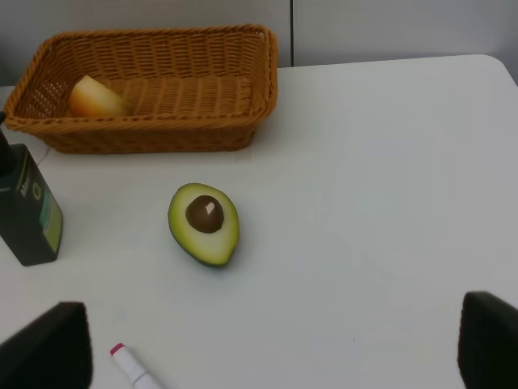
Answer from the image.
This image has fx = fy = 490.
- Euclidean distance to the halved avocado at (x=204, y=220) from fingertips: 0.325 metres
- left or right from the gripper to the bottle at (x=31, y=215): left
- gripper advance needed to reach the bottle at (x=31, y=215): 0.289 metres
